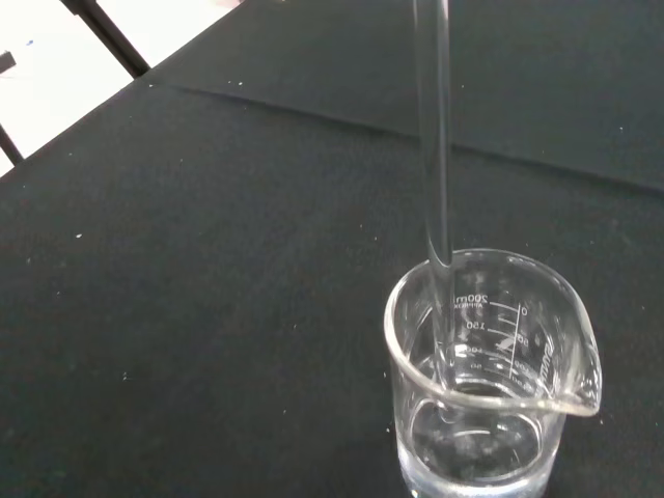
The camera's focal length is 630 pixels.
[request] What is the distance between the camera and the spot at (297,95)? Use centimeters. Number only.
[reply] 51.1
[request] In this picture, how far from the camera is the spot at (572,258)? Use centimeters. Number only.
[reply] 35.8
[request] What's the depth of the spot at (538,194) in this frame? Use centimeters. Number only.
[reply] 39.9
